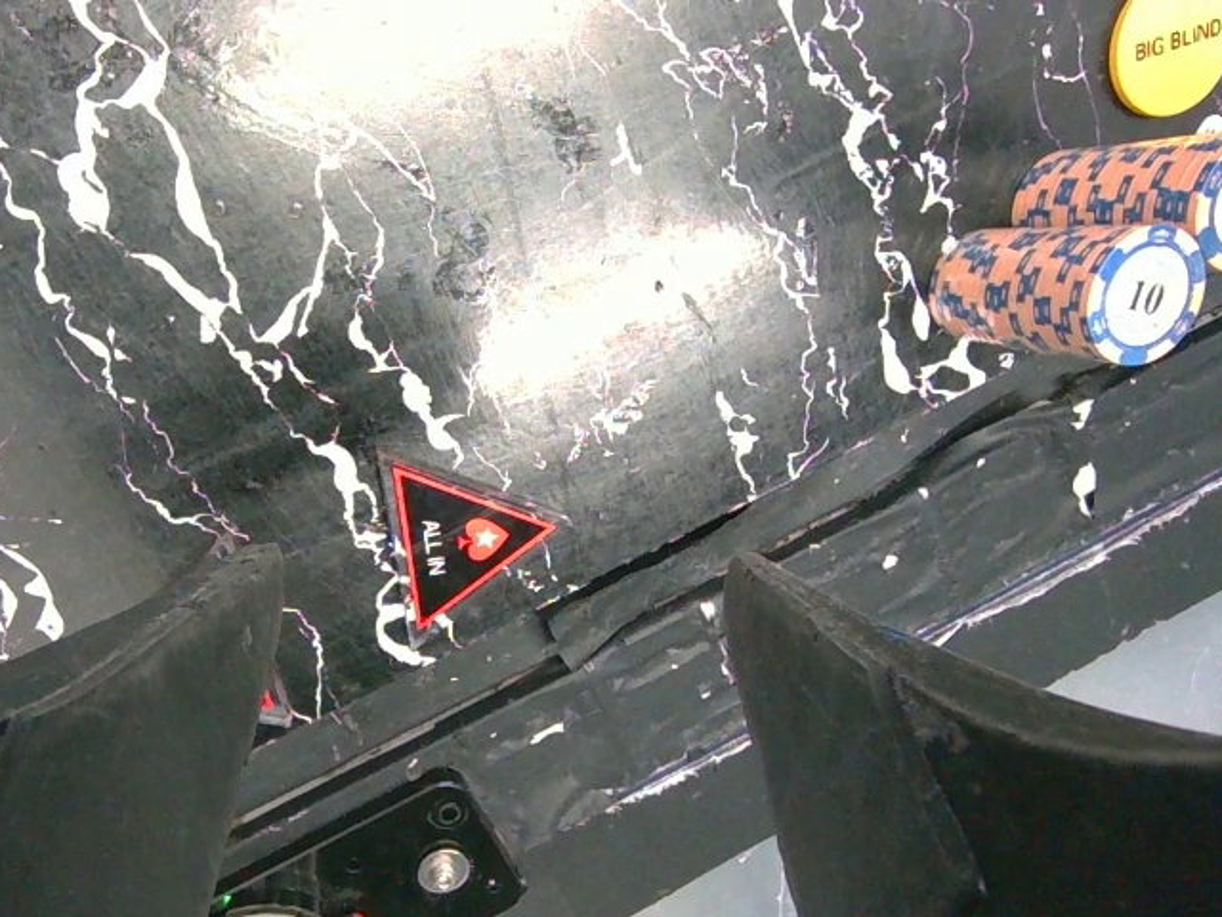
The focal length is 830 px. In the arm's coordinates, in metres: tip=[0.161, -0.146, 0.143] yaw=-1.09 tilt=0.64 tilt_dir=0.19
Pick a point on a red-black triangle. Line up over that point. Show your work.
Red-black triangle: pixel (468, 533)
Spot straight below the gripper: (420, 417)
Error right in the picture ≈ 0.015 m
Error up in the picture ≈ -0.039 m
Picture right, in the arm's axes = (cos(yaw), sin(yaw)) = (cos(-1.09), sin(-1.09)) = (0.462, -0.887)
Picture up, in the arm's axes = (-sin(yaw), cos(yaw)) = (0.887, 0.462)
Move = error right × picture right + error up × picture up = 0.015 × (0.462, -0.887) + (-0.039) × (0.887, 0.462) = (-0.028, -0.031) m
New position = tip + move = (0.161, -0.146) + (-0.028, -0.031) = (0.133, -0.177) m
Distance to move = √((-0.028)² + (-0.031)²) = 0.042 m
Already lined up (within 0.02 m)? 0.042 ≥ 0.02, so no
